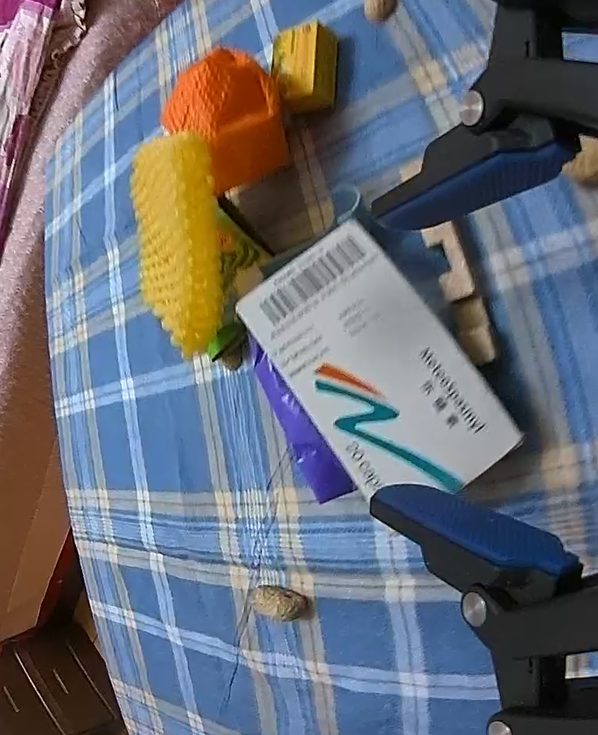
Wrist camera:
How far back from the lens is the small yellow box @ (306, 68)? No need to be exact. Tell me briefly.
Around 175 millimeters.

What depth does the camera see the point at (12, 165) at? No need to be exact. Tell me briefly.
It's 593 millimeters away.

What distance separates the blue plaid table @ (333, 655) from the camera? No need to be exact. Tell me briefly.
About 182 millimeters.

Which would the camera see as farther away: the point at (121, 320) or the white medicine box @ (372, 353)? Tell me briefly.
The point at (121, 320) is further away.

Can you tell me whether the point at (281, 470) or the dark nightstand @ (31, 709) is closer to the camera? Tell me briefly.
The closer one is the point at (281, 470).

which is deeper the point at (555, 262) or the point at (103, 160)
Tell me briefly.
The point at (103, 160) is the farther one.

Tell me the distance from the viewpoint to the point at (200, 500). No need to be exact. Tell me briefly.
Its depth is about 230 millimeters.

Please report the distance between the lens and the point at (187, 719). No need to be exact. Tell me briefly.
Close to 238 millimeters.

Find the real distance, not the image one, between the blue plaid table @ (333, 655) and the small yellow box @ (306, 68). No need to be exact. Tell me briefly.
About 255 millimeters, straight-line.

